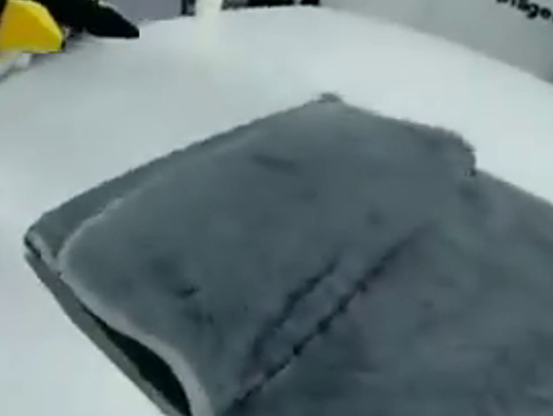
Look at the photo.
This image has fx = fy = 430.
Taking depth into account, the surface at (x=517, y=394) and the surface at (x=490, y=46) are 107.1 inches apart.
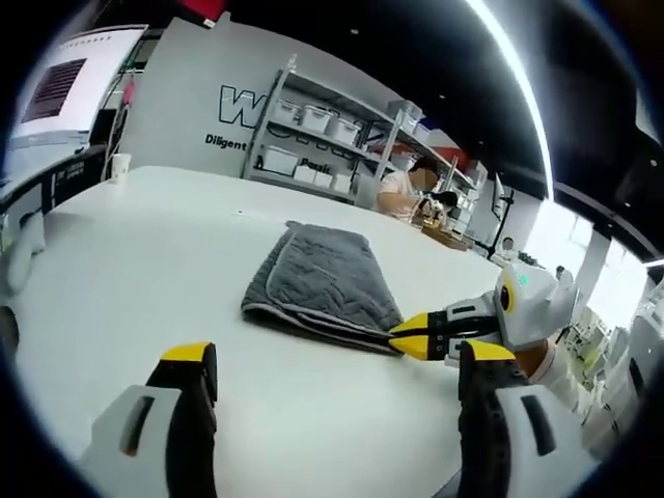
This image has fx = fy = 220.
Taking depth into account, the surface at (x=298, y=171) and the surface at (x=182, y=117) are 63.1 inches apart.
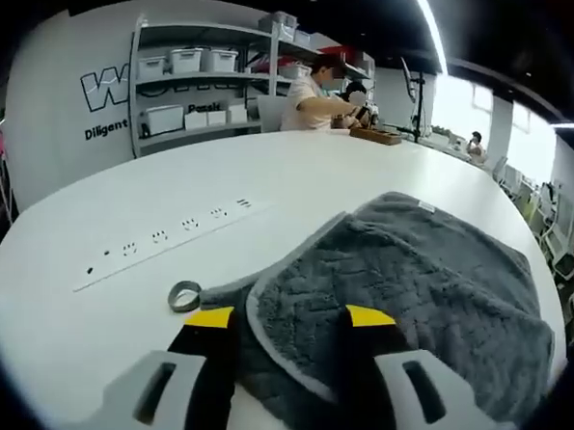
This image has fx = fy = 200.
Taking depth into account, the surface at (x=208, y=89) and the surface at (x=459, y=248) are 109.1 inches apart.
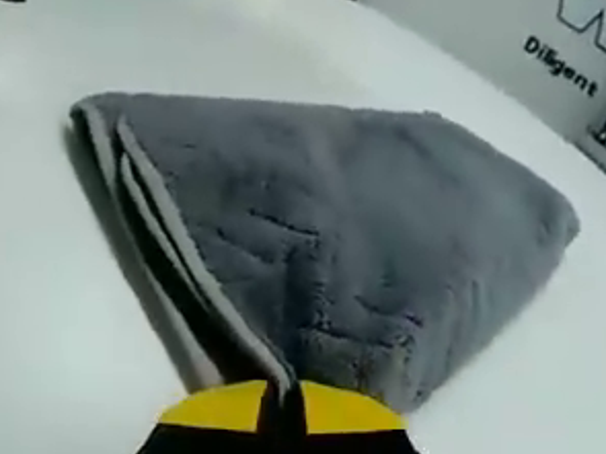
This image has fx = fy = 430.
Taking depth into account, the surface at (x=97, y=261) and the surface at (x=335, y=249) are 3.6 inches apart.
